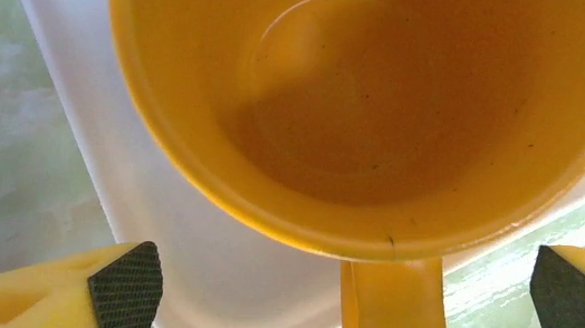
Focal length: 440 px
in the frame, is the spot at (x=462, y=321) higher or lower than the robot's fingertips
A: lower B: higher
A
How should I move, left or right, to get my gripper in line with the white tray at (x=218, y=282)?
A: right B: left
B
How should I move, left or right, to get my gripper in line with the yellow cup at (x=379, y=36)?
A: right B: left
A
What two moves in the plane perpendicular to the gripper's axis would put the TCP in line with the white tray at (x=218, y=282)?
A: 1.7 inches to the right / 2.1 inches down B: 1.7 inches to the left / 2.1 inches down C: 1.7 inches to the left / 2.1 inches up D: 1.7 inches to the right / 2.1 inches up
B
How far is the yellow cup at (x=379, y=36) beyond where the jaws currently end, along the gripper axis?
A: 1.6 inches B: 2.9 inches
B
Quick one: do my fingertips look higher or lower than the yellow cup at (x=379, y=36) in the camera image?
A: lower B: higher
A
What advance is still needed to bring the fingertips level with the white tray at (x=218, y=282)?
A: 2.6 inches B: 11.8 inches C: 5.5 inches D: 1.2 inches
D
